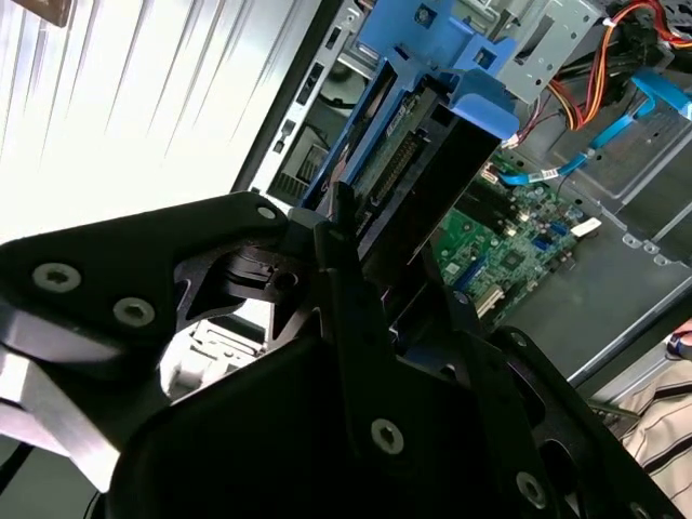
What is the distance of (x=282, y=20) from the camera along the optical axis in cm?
39.1

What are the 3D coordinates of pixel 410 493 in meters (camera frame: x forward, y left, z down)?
(0.062, -0.010, 0.035)

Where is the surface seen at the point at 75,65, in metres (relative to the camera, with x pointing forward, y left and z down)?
(0.412, 0.263, -0.187)

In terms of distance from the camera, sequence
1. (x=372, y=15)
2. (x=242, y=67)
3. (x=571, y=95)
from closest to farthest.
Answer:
1. (x=372, y=15)
2. (x=571, y=95)
3. (x=242, y=67)

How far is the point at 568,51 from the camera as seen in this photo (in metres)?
0.25

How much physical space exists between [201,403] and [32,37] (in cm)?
49.1

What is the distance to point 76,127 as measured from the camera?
443 mm

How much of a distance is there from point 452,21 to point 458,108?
0.533 ft

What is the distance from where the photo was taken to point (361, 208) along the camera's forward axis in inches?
5.46

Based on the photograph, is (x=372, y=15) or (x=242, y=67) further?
(x=242, y=67)

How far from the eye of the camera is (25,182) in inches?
18.75

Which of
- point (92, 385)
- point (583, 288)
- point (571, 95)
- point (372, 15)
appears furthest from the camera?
point (583, 288)

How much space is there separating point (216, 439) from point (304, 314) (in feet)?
0.14

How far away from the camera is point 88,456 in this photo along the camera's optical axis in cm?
6.5

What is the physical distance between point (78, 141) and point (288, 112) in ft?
1.02

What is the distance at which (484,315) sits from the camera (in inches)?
20.70

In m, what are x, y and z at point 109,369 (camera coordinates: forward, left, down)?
(0.067, 0.037, 0.018)

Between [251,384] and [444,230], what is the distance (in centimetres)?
42.5

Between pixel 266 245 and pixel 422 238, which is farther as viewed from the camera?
pixel 422 238

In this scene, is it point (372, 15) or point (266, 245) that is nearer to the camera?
point (266, 245)

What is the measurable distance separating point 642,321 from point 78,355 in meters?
0.40

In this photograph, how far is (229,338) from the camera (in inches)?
14.31

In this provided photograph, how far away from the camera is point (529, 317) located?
50.0 cm
